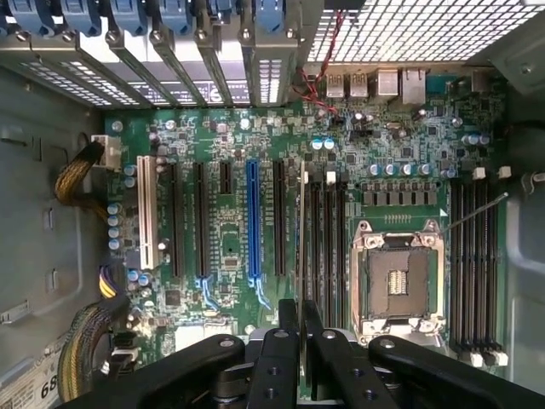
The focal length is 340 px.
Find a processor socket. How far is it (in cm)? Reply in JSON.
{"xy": [398, 278], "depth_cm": 27.1}
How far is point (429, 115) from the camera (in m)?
0.267
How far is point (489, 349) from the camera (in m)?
0.263
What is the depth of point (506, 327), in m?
0.272
